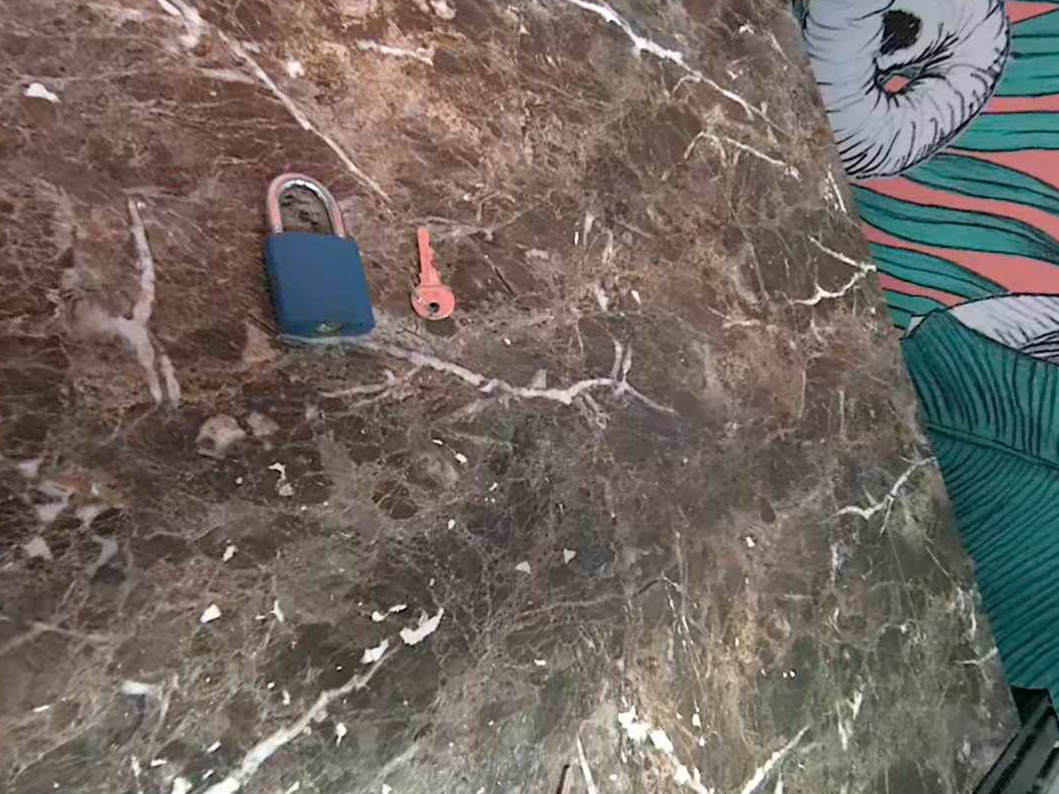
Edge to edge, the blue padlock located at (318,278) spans 3.6 cm.
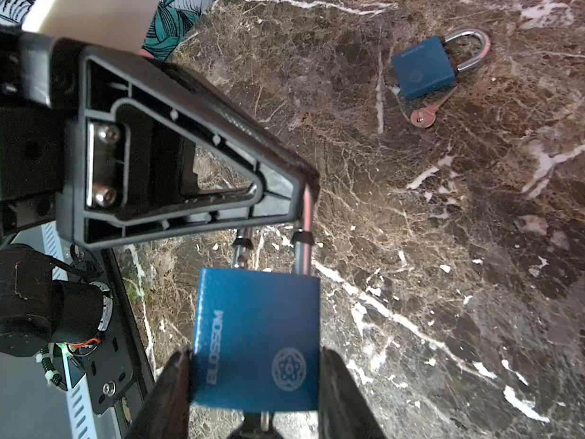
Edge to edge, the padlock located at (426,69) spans 4.4 cm.
